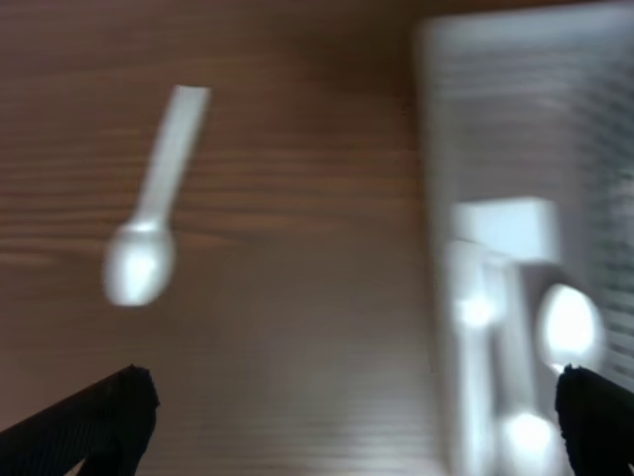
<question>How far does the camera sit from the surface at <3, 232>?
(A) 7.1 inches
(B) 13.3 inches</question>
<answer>B</answer>
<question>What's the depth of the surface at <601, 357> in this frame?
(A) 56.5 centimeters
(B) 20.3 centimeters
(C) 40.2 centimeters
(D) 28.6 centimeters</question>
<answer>D</answer>
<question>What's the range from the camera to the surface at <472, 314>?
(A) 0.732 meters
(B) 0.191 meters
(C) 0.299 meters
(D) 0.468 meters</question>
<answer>C</answer>
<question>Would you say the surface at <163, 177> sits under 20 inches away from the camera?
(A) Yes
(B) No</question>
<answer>A</answer>
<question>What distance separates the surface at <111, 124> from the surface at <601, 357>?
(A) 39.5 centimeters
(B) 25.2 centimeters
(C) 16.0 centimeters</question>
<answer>A</answer>
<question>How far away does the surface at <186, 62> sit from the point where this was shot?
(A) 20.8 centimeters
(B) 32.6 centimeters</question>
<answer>B</answer>
